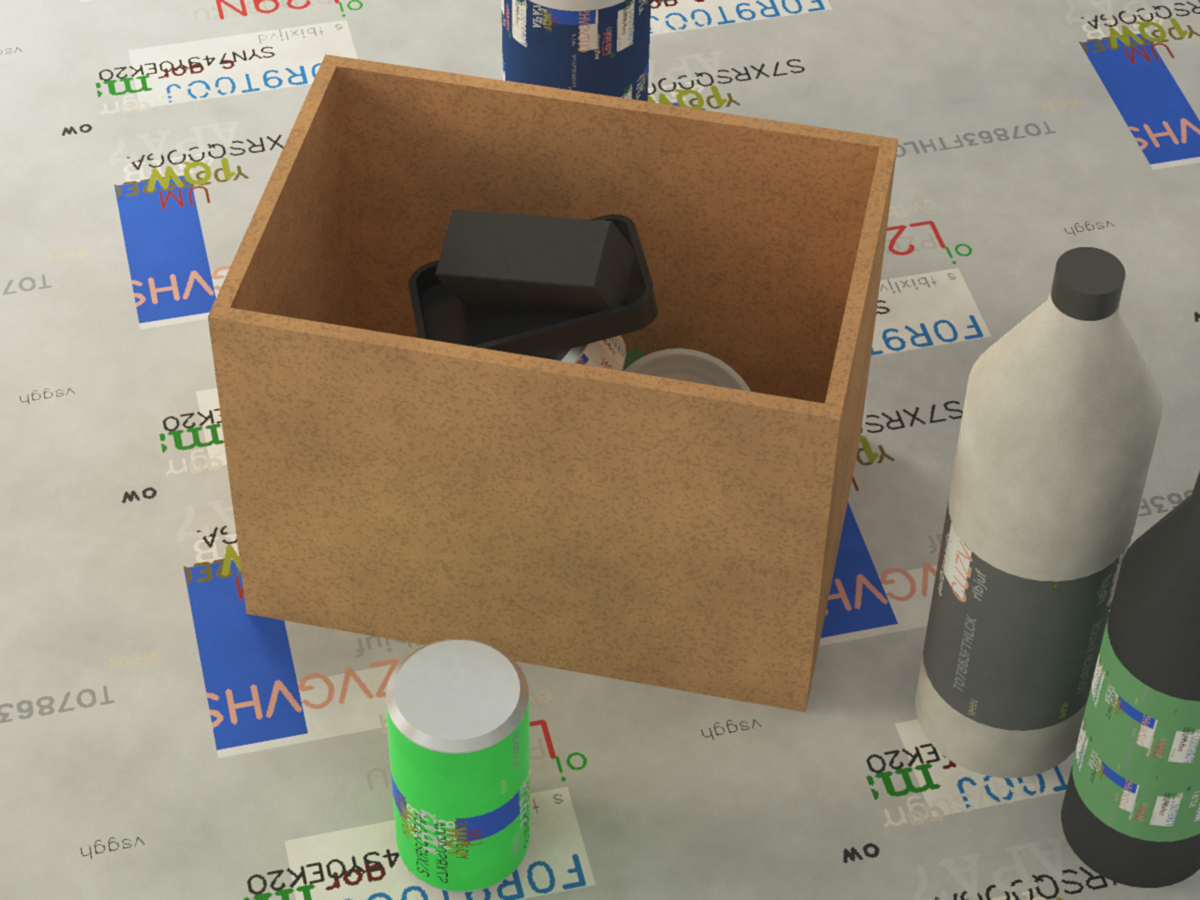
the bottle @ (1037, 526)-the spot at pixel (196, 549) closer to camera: The bottle @ (1037, 526).
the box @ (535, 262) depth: 1.3 m.
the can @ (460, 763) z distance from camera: 1.2 m.
